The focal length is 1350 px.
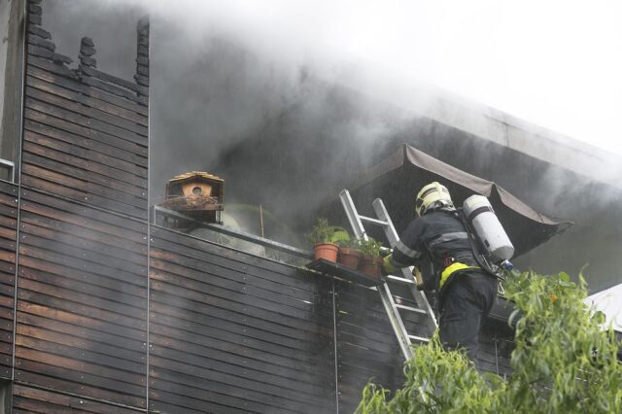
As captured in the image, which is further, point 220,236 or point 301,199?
point 301,199

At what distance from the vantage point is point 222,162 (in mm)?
14922

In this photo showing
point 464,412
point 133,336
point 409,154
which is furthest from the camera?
point 409,154

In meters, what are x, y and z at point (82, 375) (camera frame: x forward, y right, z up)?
(10.01, -1.70, -1.25)

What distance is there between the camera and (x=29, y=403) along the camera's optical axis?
9664 millimetres

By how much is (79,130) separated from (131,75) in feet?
9.86

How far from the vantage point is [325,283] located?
12.1 meters

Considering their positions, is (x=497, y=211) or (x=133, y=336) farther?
(x=497, y=211)

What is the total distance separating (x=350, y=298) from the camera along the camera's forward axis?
12102mm

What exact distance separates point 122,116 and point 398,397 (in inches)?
174

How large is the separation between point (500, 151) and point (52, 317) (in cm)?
643

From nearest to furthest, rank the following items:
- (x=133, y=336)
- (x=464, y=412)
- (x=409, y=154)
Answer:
(x=464, y=412) < (x=133, y=336) < (x=409, y=154)

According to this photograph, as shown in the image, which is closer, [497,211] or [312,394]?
[312,394]

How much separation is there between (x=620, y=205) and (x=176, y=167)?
5.47 metres

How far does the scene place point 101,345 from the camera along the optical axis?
1024 centimetres

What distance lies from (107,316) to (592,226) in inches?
323

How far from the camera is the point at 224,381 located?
35.6 ft

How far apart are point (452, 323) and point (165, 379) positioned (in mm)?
2463

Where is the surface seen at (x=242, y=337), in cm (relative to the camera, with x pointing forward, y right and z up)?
(1117, -57, -108)

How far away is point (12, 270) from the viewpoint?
1001 cm

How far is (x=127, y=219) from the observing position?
35.9 feet

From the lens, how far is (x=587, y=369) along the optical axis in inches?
297

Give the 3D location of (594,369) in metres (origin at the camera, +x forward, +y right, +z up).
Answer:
(7.48, 1.57, -0.90)
